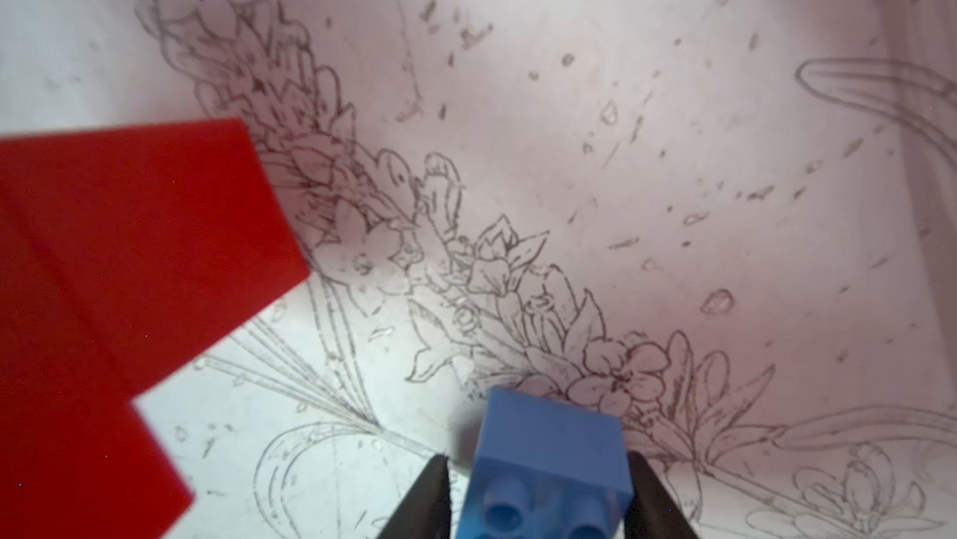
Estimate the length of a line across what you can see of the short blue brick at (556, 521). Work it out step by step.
Physical span ~ 2.8 cm
Edges: (465, 499), (614, 535)
Span in pixels = sqrt((614 - 465)**2 + (535 - 499)**2) = 153 px
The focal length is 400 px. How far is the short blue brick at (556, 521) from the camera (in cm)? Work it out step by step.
Depth = focal length * physical span / span in pixels = 400 * 2.8 / 153 = 7.3 cm
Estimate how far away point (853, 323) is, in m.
0.084
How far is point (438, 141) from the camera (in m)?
0.076
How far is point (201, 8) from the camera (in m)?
0.071
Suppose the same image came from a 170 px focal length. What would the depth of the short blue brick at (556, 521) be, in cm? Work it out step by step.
Depth = focal length * physical span / span in pixels = 170 * 2.8 / 153 = 3.1 cm
